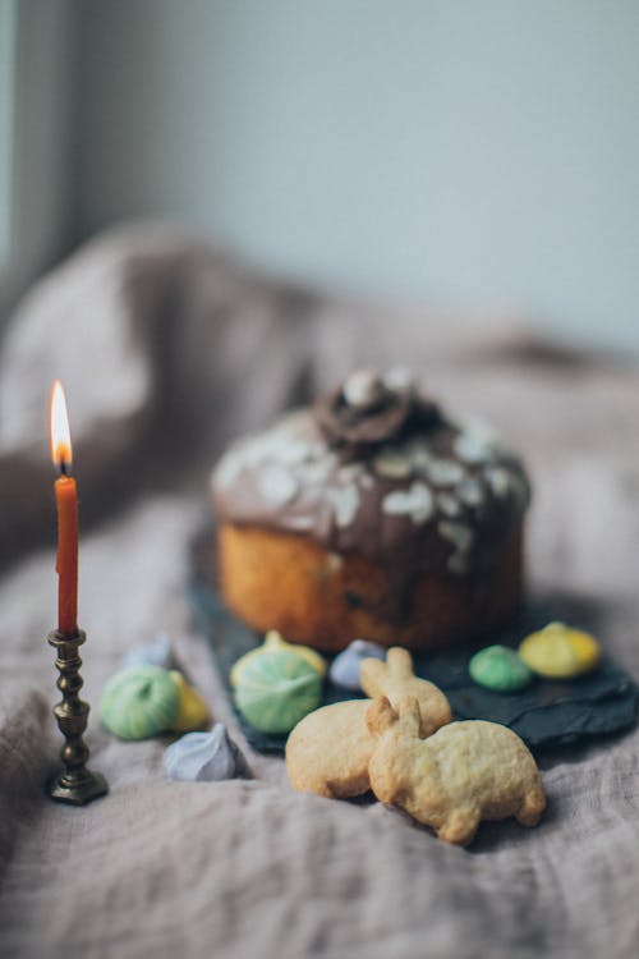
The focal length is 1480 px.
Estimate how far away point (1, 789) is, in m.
0.52
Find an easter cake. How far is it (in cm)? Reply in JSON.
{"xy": [371, 522], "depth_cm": 62.3}
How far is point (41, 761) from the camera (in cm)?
54.9
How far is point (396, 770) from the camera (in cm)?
51.3
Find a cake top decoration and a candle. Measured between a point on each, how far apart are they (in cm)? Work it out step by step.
Cake top decoration: pixel (372, 413), depth ~ 65.0 cm
Candle: pixel (64, 515), depth ~ 51.0 cm
Offset across the image ~ 11.8 cm
Depth offset = 65.0 - 51.0 = 14.0 cm
Straight-line distance = sqrt(offset across the image**2 + depth offset**2) = sqrt(11.8**2 + 14.0**2) = 18.3 cm
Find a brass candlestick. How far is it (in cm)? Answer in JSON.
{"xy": [73, 726], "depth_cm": 52.8}
